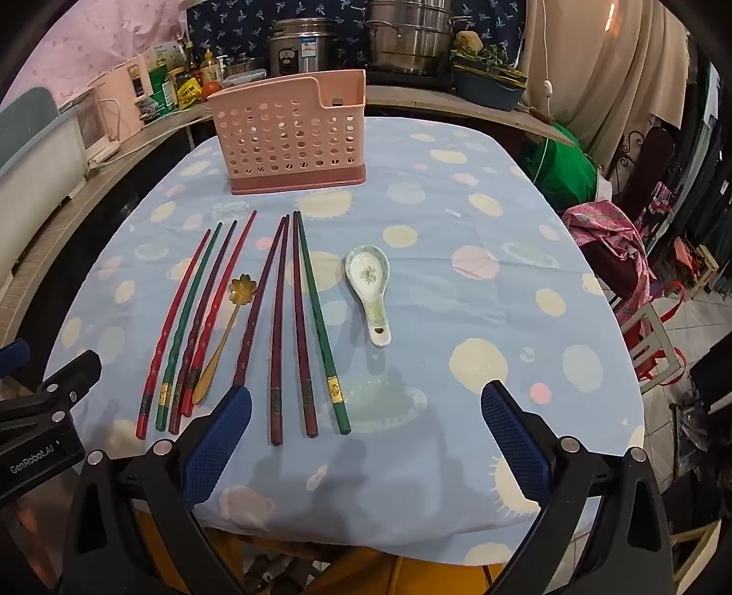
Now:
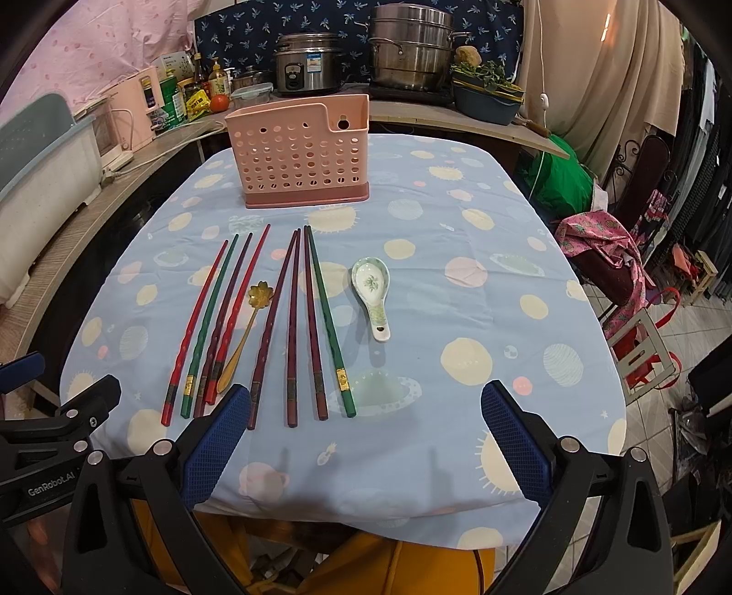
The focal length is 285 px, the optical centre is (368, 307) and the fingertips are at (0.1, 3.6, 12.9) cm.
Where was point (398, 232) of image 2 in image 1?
[398, 218]
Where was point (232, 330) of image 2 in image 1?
[210, 330]
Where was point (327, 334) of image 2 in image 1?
[317, 335]
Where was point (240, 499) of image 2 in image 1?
[223, 521]
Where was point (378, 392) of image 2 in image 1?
[376, 404]
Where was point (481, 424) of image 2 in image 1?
[486, 431]
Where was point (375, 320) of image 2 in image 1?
[372, 319]
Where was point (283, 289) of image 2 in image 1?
[268, 282]
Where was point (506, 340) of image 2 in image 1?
[521, 341]
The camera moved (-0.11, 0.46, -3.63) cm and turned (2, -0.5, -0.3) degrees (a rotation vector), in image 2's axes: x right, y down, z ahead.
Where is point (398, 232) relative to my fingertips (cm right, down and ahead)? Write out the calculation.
Same point in image 1: (398, 218)
Lens distortion: small
Without the rotation = (398, 218) rotated by (-2, 0.5, 0.3) degrees = (401, 229)
Shift in x = 401 - 398 = 3 px, too small to triangulate
Estimated depth ≈ 33.8 cm
Right of the camera ≈ 3.7 cm
Down from the camera ≈ -9.2 cm
Offset = (right, down, depth) - fingertips = (3.7, -9.2, 33.8) - (0.1, 3.6, 12.9) = (3.6, -12.8, 20.9) cm
Between the fingers? no
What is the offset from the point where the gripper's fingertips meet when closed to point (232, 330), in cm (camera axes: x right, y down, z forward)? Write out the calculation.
Same point in image 1: (210, 330)
Lens distortion: too large to triangulate
Estimated depth ≈ 25.1 cm
Right of the camera ≈ -13.1 cm
Down from the camera ≈ 2.2 cm
Offset = (right, down, depth) - fingertips = (-13.1, 2.2, 25.1) - (0.1, 3.6, 12.9) = (-13.2, -1.4, 12.2) cm
Between the fingers? no
